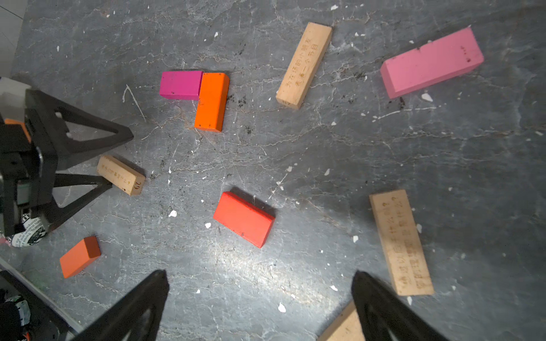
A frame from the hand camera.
what is distance of the red block at (244,218) to the camera
Give it in inches. -> 7.7
How far back from the lens is the orange block at (212,101) in inches? -> 8.5
What's the z-distance of the spot at pixel (68,246) from the camera in inches? -> 11.7
Is the distance from the camera to the spot at pixel (141,154) greater than the distance to the spot at pixel (435,63)? Reply YES or NO. -> YES
What distance separates the red block at (244,218) from the orange block at (212,101) in inches? -> 5.0
Which sits further from the lens, the spot at pixel (293,17) or the spot at pixel (391,215)? -> spot at pixel (293,17)
How far does the spot at pixel (68,246) sit from the magenta block at (181,84) in inches? -> 11.8
Depth reading at the magenta block at (181,84) in inches? -> 9.1
